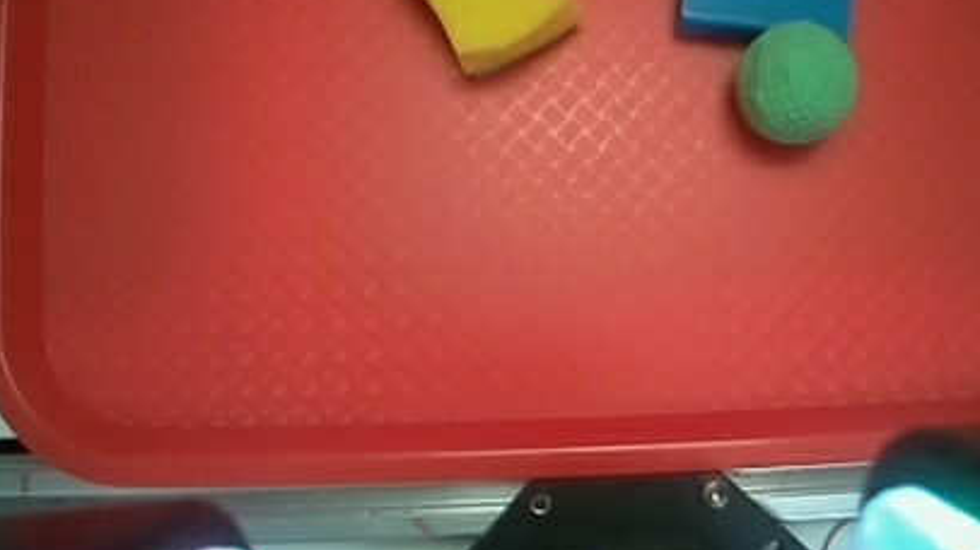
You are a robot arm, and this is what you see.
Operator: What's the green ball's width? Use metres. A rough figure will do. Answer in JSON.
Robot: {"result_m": 0.04}
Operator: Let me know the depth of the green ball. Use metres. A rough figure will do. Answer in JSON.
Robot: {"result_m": 0.25}
